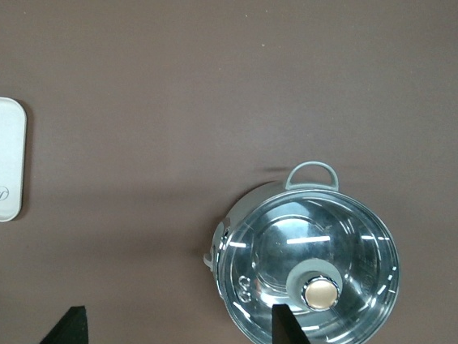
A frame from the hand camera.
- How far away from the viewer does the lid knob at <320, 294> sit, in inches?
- 14 inches.
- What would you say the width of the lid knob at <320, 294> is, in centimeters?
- 4 centimeters.
